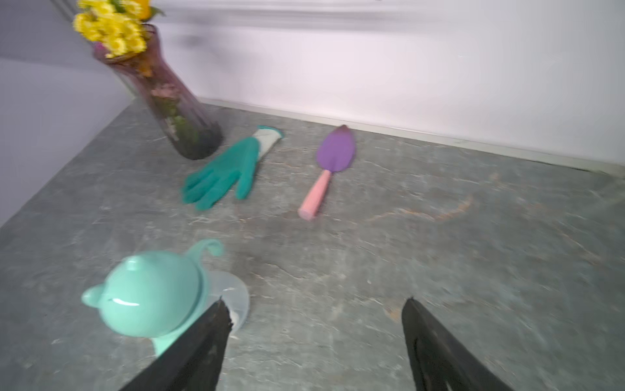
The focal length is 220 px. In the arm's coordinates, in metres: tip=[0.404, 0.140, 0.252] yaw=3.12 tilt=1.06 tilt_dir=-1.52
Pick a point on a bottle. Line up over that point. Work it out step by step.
Bottle: at (152, 295)
Where the gripper would land: (338, 336)
Gap right in the picture ≈ -0.143 m
Gap up in the picture ≈ 0.020 m
Picture right, in the arm's axes = (cos(yaw), sin(yaw)) = (cos(3.12), sin(3.12)) = (-1.000, 0.022)
Picture up, in the arm's axes = (-sin(yaw), cos(yaw)) = (-0.022, -1.000)
Move = gap right · picture right + gap up · picture up = -0.143 · (-1.000, 0.022) + 0.020 · (-0.022, -1.000) = (0.143, -0.023) m
Target = tip + move = (0.404, 0.140) + (0.143, -0.023) = (0.547, 0.117) m
Length of the move = √(0.143² + (-0.023)²) = 0.145 m
Lined up before moving (within 0.02 m)? 0.145 ≥ 0.02, so no
